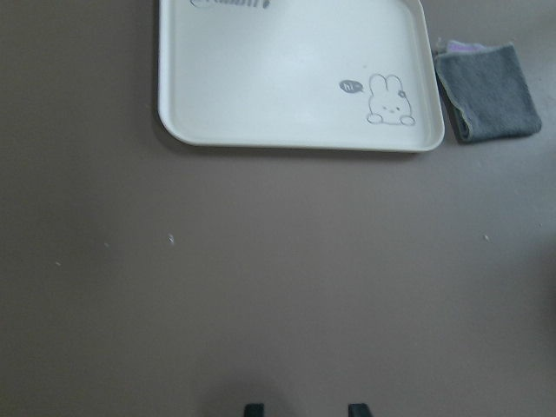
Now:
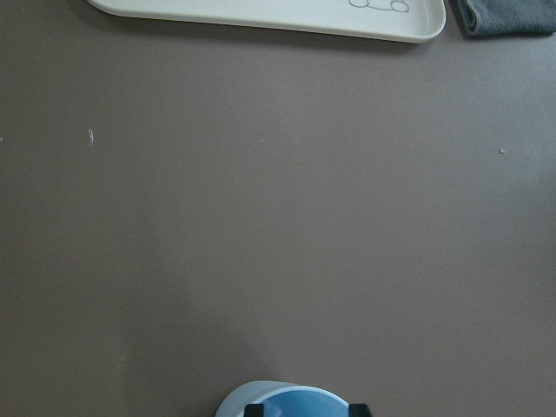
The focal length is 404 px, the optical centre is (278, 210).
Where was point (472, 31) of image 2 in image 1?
[465, 138]
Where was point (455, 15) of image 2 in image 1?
[452, 126]
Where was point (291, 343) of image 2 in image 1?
[321, 402]
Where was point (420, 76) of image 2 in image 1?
[422, 179]
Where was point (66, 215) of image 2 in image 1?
[156, 304]
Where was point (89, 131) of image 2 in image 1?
[170, 235]
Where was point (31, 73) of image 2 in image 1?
[128, 192]
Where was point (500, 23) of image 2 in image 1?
[488, 131]
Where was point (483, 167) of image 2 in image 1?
[472, 253]
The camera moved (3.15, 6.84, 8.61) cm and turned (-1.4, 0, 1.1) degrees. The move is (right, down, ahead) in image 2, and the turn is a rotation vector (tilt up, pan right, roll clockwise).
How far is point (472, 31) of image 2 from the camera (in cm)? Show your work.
Same point in image 1: (465, 138)
Lens distortion: small
Corrected for the turn = (465, 138) rotated by (1.4, 0, -1.1) degrees = (464, 124)
Disparity in y = 124 - 31 = 93 px
Pixels from centre = 124 - 210 = -86 px
Depth = (focal length * move down - pixels from centre * move ahead) / disparity = (404 * 6.84 - (-86) * 8.61) / 93 = (2763.36 - (-740.46)) / 93 = 3503.82 / 93 = 37.7 cm
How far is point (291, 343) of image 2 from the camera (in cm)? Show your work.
Same point in image 1: (321, 402)
Lens distortion: small
Corrected for the turn = (321, 402) rotated by (1.4, 0, -1.1) degrees = (324, 389)
Disparity in y = 389 - 343 = 46 px
Pixels from centre = 389 - 210 = 179 px
Depth = (focal length * move down - pixels from centre * move ahead) / disparity = (404 * 6.84 - 179 * 8.61) / 46 = (2763.36 - 1541.19) / 46 = 1222.17 / 46 = 26.6 cm
